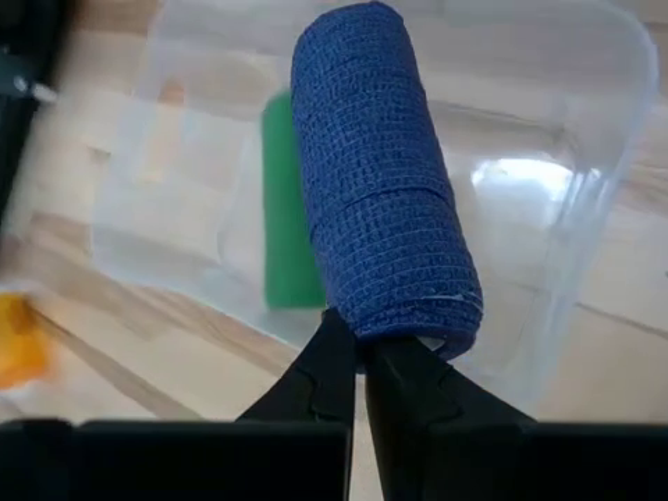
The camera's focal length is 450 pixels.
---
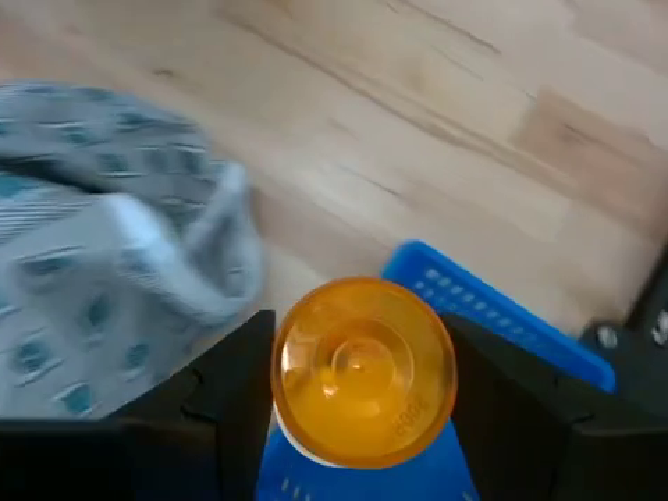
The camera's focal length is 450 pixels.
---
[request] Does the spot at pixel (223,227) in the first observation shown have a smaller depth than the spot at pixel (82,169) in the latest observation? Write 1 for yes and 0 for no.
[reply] 0
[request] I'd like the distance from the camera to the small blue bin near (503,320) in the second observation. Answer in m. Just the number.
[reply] 0.217
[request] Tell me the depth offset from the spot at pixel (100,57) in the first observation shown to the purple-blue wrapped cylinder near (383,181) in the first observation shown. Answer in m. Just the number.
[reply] -0.234
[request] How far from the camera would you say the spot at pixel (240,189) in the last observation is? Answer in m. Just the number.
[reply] 0.246
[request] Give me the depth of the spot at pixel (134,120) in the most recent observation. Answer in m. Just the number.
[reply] 0.213
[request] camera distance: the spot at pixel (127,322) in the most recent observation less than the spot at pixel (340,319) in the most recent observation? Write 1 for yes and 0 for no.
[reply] 0
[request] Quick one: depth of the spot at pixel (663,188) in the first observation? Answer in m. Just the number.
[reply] 0.189
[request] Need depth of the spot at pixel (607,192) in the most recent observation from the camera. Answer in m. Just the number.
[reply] 0.283
